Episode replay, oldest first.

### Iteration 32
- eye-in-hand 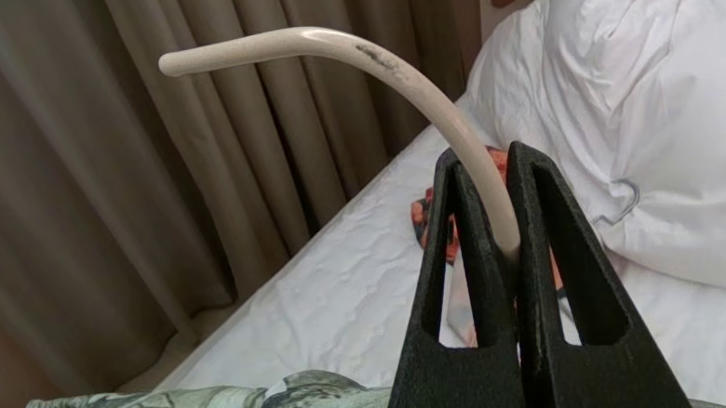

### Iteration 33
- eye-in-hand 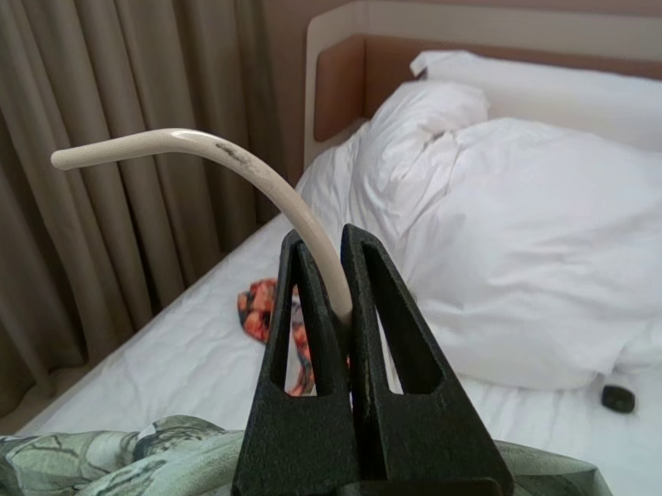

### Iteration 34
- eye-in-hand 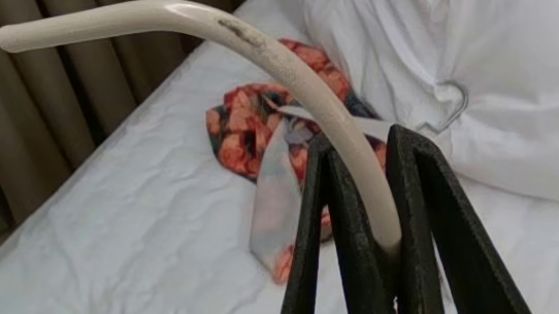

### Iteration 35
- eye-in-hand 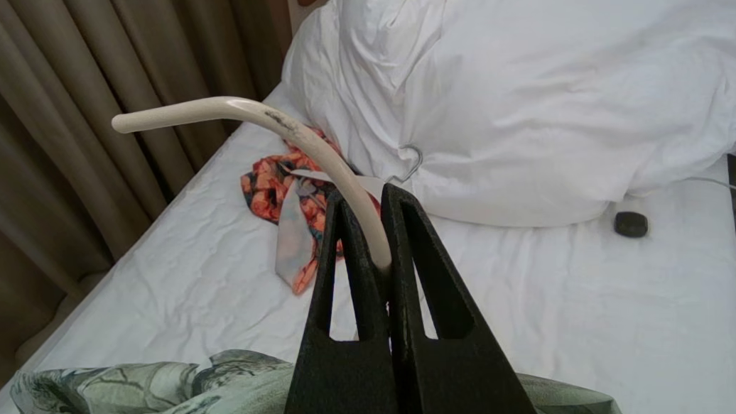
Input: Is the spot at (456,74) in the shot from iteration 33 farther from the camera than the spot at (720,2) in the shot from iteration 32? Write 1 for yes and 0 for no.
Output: 1
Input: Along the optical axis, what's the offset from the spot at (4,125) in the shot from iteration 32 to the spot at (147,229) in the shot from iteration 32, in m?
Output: 0.32 metres
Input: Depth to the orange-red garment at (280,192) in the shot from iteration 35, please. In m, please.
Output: 1.06 metres
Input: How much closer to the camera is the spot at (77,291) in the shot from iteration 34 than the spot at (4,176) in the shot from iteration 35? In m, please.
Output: 0.42 metres
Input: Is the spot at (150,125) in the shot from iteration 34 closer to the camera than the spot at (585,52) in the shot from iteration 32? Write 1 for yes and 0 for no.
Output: 0
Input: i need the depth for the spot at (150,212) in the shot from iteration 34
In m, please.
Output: 1.07 metres
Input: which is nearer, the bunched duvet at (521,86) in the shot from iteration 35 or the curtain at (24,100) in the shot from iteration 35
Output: The bunched duvet
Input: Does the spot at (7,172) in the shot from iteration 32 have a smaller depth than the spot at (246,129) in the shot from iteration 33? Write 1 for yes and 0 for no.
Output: 1
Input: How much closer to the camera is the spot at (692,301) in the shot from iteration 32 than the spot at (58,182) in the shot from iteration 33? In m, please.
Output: 0.60 metres
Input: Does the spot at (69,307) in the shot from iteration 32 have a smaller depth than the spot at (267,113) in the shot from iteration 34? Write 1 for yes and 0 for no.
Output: 0
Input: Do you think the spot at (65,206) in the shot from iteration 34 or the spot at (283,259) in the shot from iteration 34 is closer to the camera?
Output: The spot at (283,259) in the shot from iteration 34
